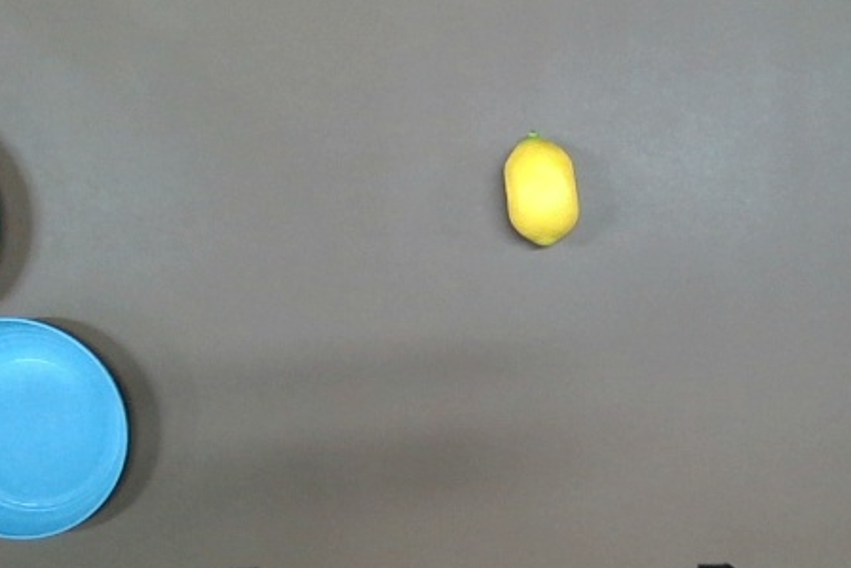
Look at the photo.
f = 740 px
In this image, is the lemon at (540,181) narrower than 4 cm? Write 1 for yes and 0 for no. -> 0
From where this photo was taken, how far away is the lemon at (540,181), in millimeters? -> Its depth is about 588 mm.
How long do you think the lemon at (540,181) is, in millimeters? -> Around 93 mm long.
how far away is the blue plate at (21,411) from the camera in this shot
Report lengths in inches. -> Roughly 26.1 in from the viewpoint.
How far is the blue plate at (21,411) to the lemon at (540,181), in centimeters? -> Approximately 51.5 cm.
